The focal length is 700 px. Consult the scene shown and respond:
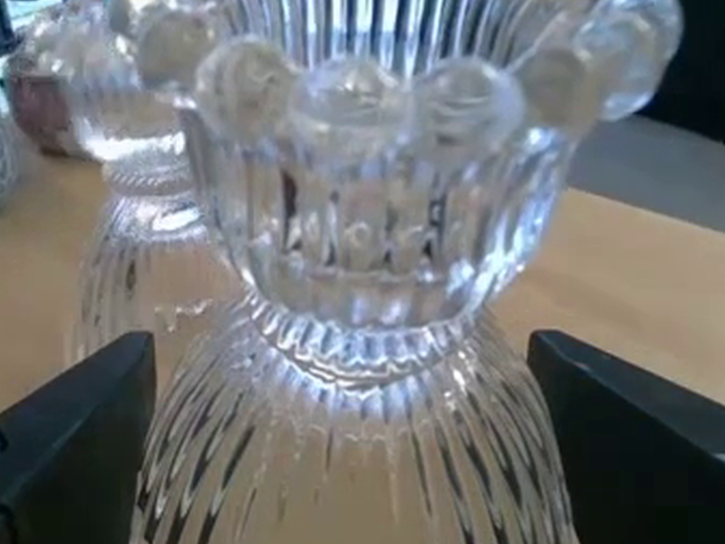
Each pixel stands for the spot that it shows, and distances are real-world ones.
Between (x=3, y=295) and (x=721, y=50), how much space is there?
2452 millimetres

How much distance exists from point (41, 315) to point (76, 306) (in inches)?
0.48

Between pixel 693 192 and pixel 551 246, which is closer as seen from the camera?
pixel 551 246

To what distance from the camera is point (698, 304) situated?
0.19 meters

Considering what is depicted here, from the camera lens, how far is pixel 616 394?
8.5 cm

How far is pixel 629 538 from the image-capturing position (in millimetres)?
84

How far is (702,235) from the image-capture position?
216mm

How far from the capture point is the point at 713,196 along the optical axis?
2.05 meters

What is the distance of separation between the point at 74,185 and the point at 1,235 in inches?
1.43

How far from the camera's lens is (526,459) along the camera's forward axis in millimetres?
103

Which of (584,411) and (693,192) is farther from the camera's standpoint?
(693,192)

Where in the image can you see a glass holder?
(115, 78)

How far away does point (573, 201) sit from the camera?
9.16 inches

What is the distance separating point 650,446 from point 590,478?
1.4 cm

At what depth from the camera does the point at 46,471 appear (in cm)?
6.3

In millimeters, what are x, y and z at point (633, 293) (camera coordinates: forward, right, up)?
(197, 72, -6)

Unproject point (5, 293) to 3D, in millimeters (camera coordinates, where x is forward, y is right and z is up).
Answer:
(202, -109, -7)
